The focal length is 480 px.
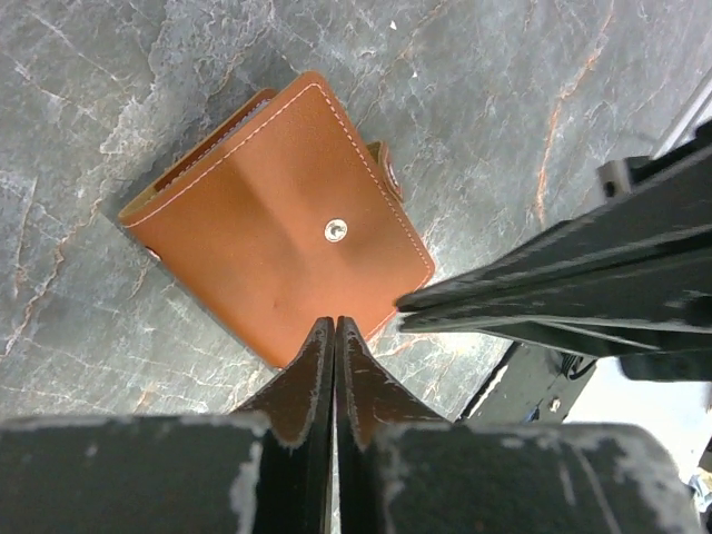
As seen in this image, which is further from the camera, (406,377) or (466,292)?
(406,377)

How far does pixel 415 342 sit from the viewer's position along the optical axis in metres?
0.263

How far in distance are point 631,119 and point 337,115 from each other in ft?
1.005

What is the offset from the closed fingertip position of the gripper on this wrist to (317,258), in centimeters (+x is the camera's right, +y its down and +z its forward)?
(-0.8, -2.2, 2.9)

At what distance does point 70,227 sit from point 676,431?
735 mm

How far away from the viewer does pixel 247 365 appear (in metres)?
0.199

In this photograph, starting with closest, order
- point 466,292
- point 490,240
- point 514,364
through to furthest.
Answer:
point 466,292 < point 490,240 < point 514,364

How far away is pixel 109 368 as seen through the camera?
0.164m

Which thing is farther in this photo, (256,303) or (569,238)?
(256,303)

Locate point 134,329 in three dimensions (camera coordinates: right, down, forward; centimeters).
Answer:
(-7.8, 2.2, 16.6)

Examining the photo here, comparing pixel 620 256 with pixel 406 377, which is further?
pixel 406 377

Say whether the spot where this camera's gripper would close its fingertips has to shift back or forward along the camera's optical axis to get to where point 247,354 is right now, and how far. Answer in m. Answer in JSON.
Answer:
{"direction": "forward", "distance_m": 0.049}

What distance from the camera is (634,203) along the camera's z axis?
12.1 centimetres

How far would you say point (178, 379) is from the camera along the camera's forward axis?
181mm

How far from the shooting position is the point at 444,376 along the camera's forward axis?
0.942 ft

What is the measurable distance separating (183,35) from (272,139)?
0.048 metres

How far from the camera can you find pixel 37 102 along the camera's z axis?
13.5 centimetres

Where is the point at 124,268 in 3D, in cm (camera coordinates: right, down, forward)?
(-7.9, 0.1, 16.0)

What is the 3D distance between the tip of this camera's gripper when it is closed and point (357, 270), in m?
0.043

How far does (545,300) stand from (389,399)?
67 mm

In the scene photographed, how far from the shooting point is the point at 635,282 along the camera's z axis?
0.120 m

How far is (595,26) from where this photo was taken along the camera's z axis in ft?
1.013

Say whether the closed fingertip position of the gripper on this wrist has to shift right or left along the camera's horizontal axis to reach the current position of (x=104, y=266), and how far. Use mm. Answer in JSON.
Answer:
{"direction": "left", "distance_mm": 77}

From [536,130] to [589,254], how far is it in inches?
7.47

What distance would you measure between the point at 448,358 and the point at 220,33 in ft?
0.685

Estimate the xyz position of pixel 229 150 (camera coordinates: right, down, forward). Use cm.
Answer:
(-3.9, -3.6, 14.6)

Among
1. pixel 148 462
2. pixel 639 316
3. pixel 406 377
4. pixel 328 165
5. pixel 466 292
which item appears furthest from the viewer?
pixel 406 377
